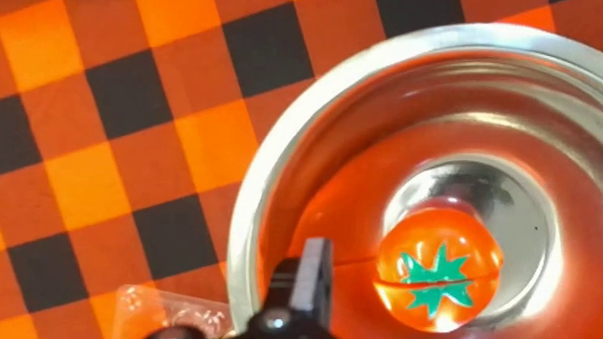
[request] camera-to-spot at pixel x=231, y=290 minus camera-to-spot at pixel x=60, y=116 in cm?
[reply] -9.5 cm
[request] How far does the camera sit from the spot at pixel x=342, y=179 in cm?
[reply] 27.5 cm
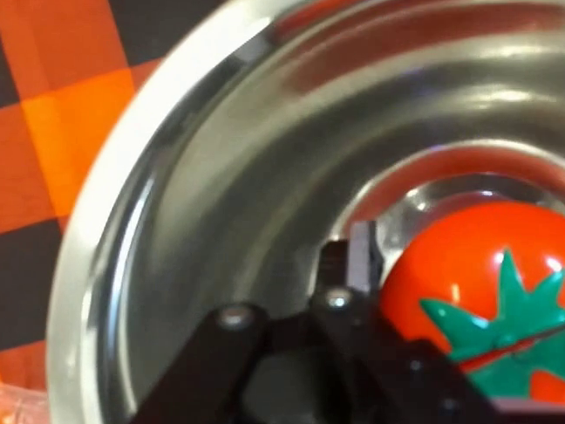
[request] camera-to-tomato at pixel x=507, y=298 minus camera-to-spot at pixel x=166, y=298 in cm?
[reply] -3.7 cm
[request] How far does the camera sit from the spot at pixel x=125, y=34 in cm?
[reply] 21.7 cm
